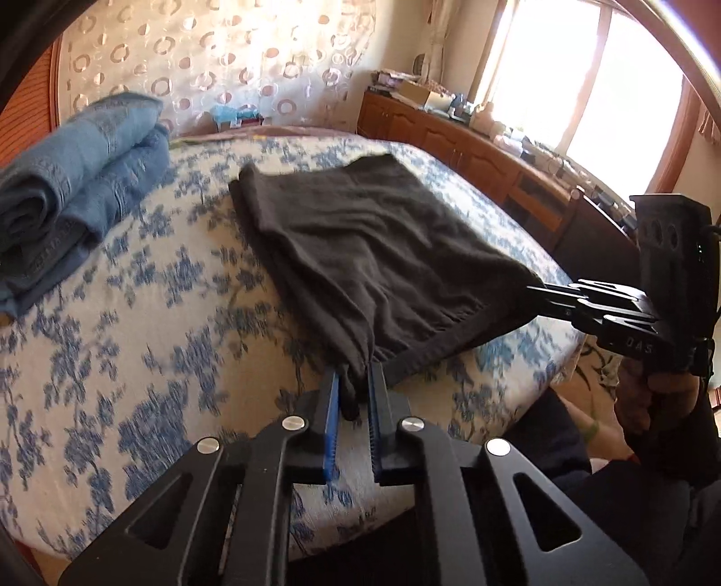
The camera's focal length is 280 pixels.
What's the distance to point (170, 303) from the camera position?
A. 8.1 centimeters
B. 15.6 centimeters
B
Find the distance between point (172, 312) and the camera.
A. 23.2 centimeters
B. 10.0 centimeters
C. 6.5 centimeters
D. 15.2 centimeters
D
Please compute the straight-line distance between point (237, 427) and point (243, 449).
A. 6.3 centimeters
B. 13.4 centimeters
A
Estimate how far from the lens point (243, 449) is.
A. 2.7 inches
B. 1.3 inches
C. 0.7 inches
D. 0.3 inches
A
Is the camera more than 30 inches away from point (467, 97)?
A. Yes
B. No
A
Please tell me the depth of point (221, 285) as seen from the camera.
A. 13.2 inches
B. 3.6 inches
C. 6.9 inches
C
